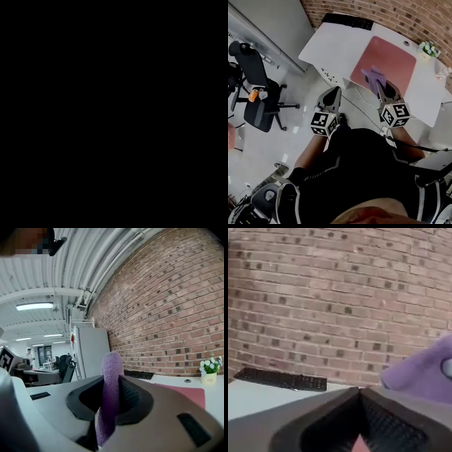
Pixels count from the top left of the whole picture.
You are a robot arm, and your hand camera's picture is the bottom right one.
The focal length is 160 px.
Prompt: Okay, how far behind point (240, 410) does point (346, 247) sit (metres)?
Response: around 0.285 metres

Prompt: How far away from the viewer does point (334, 379) sit (metres)?
Response: around 0.895 metres

Prompt: Point (367, 385) from the cloth located at (429, 371), distance (metres)?
Response: around 0.720 metres

Prompt: Which is closer to the camera if you compare point (367, 385) and the cloth located at (429, 371)?
Response: the cloth located at (429, 371)

Prompt: What's the depth to point (354, 248) (metres)?
Response: around 0.789 metres

